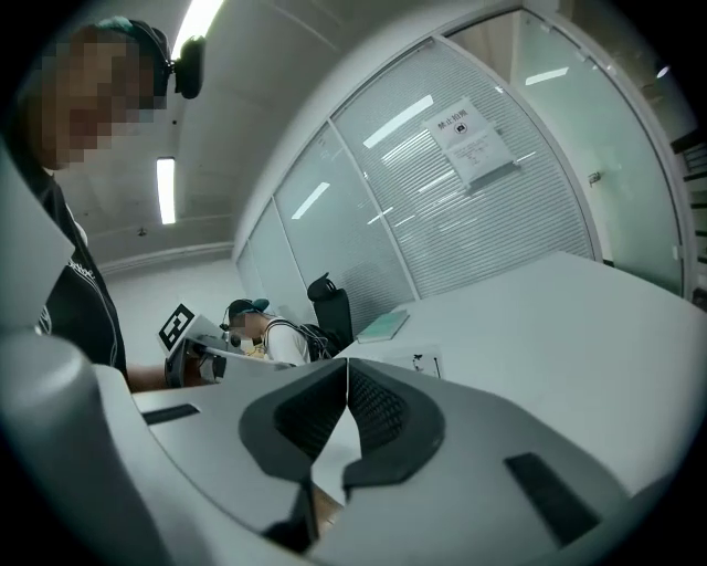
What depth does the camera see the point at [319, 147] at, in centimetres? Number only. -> 128.4
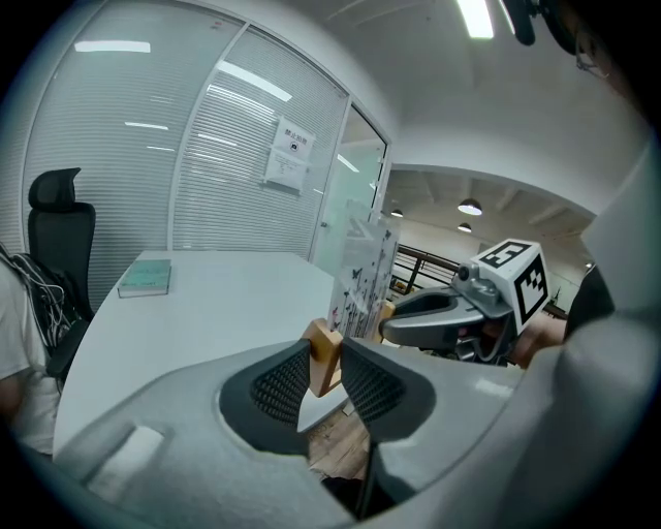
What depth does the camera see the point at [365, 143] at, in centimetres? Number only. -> 161.5
